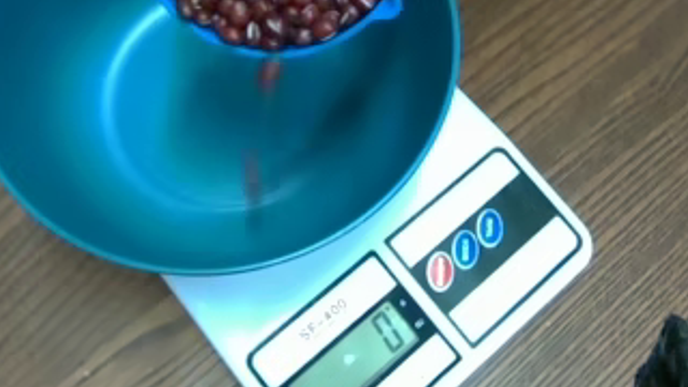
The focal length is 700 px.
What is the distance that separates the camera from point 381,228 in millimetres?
295

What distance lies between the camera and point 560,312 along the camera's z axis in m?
0.310

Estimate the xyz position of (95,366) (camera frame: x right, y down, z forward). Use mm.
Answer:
(-104, 72, 294)

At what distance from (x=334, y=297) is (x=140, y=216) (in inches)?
3.28

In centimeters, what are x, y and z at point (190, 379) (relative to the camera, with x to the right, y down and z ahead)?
(-6.4, 7.6, 29.5)

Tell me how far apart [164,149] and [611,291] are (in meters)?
0.202

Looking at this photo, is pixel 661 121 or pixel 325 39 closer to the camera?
pixel 325 39

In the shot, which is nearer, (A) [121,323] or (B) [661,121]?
(A) [121,323]

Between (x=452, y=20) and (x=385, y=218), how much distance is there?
0.095 meters

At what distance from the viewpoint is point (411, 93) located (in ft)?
0.859

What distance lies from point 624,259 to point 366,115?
0.439 ft

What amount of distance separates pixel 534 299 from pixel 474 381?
0.138 ft

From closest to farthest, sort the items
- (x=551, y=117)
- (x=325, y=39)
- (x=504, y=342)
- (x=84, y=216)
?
(x=325, y=39), (x=84, y=216), (x=504, y=342), (x=551, y=117)

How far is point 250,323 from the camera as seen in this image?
28.2 cm

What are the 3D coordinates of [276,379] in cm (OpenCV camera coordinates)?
(-2.7, 7.1, 27.8)

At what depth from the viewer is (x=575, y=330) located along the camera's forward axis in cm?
30.9

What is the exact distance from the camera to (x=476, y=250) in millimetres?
298

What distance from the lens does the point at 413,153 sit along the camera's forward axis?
23.2cm

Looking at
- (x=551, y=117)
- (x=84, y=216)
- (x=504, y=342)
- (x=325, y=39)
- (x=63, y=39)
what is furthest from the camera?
(x=551, y=117)

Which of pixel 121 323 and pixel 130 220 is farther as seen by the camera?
pixel 121 323

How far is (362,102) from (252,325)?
3.97 inches

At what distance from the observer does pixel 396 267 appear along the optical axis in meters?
0.292

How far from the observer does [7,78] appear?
0.792ft
